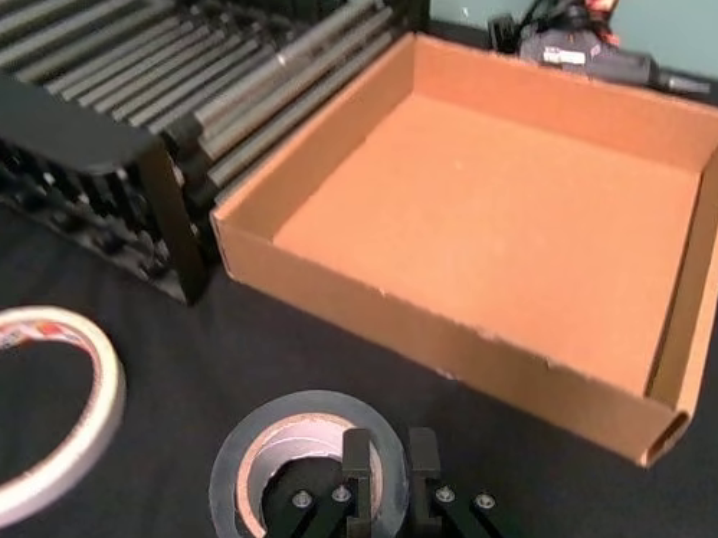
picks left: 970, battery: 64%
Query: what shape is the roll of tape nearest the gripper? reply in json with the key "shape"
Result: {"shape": "ring"}
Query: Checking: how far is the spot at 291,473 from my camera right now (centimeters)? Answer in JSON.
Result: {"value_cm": 20.7}
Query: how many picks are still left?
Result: 970 picks
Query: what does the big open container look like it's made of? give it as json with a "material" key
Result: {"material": "cardboard"}
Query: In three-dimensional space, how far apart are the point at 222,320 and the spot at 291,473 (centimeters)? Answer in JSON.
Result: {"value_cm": 8.4}
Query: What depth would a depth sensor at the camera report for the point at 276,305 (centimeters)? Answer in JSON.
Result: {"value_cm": 26.6}
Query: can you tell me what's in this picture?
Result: an open, empty box sits on a dark surface next to a rack of metal rollers, with two rolls of tape in front and the tips of a black gripper at the bottom.
